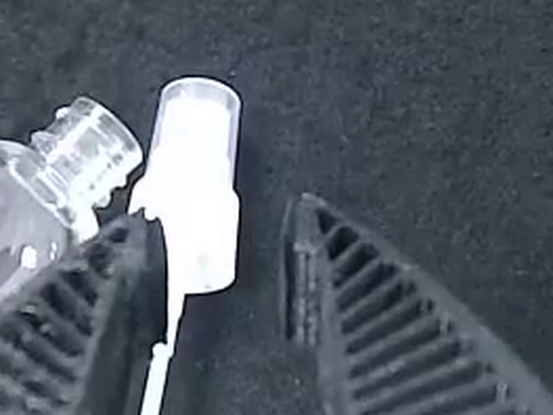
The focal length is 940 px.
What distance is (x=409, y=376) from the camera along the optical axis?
4.23 inches

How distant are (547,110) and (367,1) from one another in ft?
0.157

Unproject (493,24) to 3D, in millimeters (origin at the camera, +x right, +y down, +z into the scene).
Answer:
(50, -42, 216)

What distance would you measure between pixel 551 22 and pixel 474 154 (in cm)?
4.1

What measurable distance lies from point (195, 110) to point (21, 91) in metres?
0.042

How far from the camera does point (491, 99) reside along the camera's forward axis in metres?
0.208

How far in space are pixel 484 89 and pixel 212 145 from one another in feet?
0.215

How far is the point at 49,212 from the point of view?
173 millimetres

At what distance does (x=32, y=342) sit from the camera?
11.6 cm

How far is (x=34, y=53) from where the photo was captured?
20.8 centimetres

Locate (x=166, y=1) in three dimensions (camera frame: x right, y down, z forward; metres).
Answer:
(-0.025, -0.048, 0.215)

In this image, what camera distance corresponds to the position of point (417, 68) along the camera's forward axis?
0.211 m

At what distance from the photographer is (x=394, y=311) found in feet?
0.389

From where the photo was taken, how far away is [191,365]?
18.4 cm

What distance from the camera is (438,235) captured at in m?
0.195

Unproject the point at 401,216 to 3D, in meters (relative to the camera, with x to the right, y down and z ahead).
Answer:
(0.026, 0.002, 0.197)
